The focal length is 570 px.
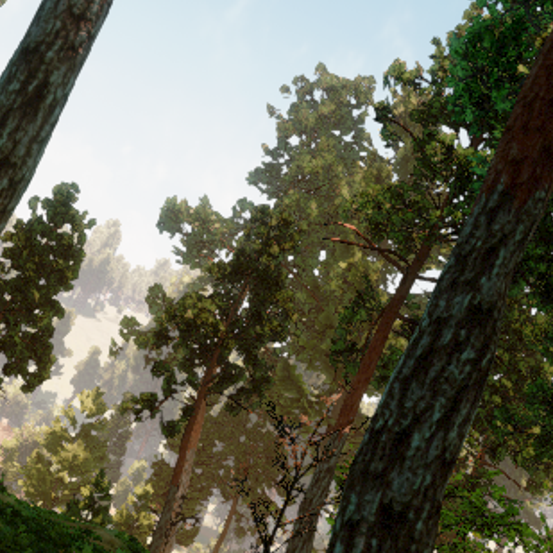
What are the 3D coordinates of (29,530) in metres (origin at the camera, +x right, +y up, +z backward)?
(-4.33, -4.40, -9.76)

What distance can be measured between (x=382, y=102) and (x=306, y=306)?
94.7 ft

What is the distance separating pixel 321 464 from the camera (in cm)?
2508

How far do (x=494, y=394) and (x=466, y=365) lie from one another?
3891 centimetres

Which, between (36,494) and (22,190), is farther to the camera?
(36,494)

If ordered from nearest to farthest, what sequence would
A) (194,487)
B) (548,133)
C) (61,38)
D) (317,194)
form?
1. (548,133)
2. (61,38)
3. (194,487)
4. (317,194)

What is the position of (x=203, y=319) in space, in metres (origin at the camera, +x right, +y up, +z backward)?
(-4.13, -2.29, -31.02)

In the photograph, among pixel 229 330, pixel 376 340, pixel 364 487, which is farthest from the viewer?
pixel 229 330

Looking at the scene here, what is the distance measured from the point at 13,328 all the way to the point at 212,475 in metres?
32.7

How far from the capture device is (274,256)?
37.0 metres

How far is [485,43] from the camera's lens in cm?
699

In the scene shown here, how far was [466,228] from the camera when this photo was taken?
14.6ft

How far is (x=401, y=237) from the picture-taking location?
2500 centimetres

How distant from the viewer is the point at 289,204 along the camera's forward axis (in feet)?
183

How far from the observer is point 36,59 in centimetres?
778

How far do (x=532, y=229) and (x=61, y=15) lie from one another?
7.05 metres

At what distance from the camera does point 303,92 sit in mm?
68971

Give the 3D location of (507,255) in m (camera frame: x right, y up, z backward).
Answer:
(1.59, 0.16, -4.20)

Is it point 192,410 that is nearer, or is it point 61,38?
point 61,38

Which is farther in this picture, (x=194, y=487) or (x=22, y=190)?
(x=194, y=487)

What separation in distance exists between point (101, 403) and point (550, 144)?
183 feet

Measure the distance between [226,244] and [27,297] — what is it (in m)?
29.6

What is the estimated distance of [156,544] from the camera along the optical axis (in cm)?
3122
